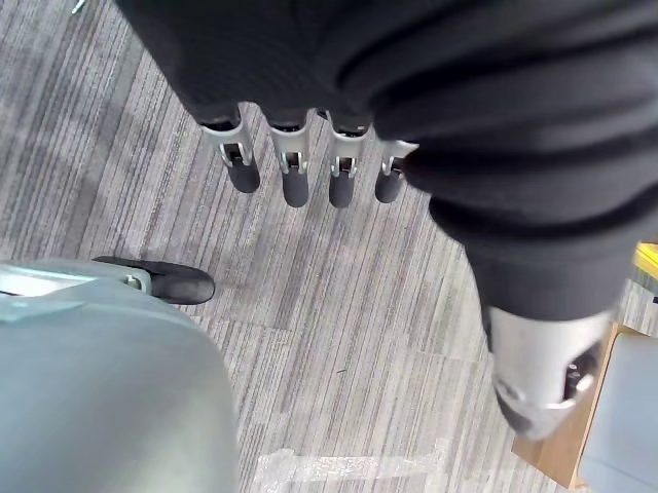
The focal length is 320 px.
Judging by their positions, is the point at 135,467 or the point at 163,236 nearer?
the point at 135,467

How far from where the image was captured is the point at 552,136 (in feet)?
0.15

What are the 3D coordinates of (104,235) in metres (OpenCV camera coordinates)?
(-0.362, -0.044, 0.503)

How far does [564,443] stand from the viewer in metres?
0.94

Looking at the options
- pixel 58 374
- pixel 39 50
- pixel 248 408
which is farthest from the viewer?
pixel 248 408

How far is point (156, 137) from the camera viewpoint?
51.2cm

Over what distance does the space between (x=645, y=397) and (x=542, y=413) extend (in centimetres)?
109.6

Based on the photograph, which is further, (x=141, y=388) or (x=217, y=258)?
(x=217, y=258)

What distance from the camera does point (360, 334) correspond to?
709 mm

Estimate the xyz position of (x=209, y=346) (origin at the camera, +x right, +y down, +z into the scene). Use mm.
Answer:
(-72, 47, 182)

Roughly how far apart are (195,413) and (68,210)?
0.51 m

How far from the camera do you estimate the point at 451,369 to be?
83.1 centimetres

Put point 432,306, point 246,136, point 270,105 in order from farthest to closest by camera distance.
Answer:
point 432,306
point 246,136
point 270,105

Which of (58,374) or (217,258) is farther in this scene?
(217,258)

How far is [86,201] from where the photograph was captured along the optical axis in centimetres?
48.8

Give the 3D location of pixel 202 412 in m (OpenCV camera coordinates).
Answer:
(-0.057, 0.064, 0.138)

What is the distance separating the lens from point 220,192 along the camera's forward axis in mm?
561

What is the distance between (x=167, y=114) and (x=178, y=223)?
0.17m

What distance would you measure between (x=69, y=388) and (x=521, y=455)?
1.23 m

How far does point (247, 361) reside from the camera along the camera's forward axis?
0.61 meters

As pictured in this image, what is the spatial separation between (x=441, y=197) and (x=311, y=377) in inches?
26.01

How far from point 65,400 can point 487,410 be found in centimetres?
102.3

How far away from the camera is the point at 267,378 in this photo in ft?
2.08
